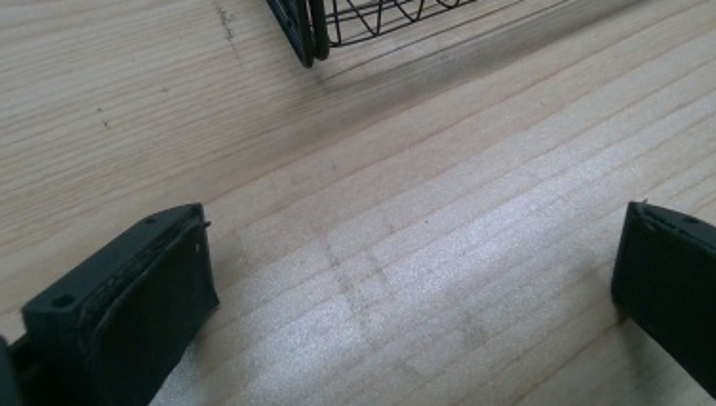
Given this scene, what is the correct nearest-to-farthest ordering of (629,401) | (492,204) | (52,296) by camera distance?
(52,296)
(629,401)
(492,204)

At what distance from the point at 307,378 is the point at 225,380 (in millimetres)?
18

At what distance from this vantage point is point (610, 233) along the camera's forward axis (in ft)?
0.336

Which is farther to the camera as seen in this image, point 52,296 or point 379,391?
point 379,391

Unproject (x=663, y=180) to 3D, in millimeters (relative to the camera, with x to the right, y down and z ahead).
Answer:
(82, -6, 108)

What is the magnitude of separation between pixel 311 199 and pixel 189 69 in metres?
0.062

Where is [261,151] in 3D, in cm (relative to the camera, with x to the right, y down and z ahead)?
(-2.7, -1.5, 11.7)

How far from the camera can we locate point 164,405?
91 mm

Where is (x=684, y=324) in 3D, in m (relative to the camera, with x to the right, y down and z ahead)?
(0.057, 0.021, 0.070)

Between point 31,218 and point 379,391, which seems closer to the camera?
point 379,391

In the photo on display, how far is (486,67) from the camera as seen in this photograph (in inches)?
4.97

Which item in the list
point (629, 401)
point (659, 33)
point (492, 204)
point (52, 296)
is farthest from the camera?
point (659, 33)

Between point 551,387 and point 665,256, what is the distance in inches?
1.46

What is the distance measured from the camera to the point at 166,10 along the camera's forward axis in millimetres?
143

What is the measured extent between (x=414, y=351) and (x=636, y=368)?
0.049 m

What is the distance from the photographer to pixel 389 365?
0.304ft

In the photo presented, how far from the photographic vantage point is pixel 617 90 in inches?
4.74

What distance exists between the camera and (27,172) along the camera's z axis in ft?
0.386

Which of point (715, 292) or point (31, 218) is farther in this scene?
point (31, 218)

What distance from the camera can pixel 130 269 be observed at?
0.064 metres

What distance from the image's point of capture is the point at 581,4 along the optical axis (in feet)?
0.446

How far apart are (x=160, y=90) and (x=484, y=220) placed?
10.4 centimetres
